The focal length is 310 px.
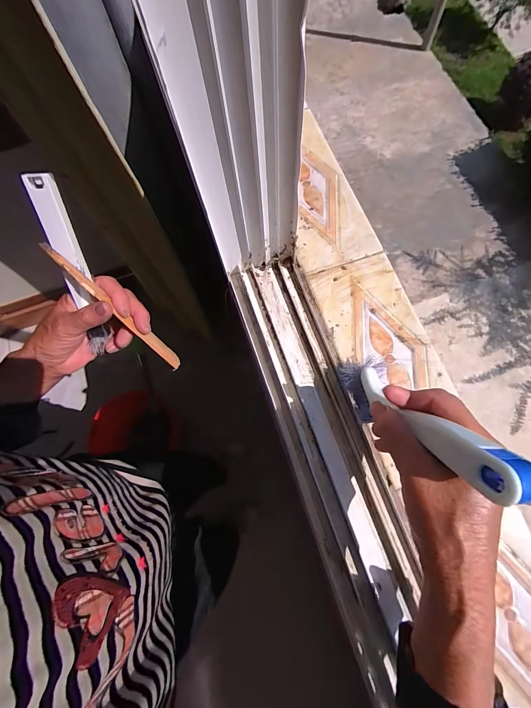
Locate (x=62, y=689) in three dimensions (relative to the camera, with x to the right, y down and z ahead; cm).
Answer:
(-11.0, 18.1, 16.7)

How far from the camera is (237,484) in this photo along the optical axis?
1261 millimetres

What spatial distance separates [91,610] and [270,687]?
119.7cm

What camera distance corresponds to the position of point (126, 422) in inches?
41.12

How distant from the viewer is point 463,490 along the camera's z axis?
0.174m

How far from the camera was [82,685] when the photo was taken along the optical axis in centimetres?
18.0

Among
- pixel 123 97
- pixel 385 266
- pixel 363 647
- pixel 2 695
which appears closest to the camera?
pixel 2 695

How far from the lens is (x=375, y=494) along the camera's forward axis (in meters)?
0.289

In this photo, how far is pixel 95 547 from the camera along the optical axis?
0.236 m

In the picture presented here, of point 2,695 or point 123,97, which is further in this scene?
point 123,97

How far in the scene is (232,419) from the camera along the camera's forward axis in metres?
1.338

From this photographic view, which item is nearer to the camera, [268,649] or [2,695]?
[2,695]

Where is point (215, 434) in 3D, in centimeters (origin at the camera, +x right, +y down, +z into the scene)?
(-20.8, 33.6, 129.3)

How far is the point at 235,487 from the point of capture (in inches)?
49.30

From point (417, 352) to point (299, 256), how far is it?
0.167 metres

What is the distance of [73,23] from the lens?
42.0 cm

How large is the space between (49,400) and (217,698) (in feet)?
4.008

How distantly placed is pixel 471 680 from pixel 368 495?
0.464 feet

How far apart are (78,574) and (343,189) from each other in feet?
1.461

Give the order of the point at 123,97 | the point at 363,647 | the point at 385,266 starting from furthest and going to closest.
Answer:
1. the point at 123,97
2. the point at 385,266
3. the point at 363,647

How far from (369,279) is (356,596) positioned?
304mm

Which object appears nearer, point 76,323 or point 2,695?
point 2,695

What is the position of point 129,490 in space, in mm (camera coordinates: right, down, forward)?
(-155, 156, 353)
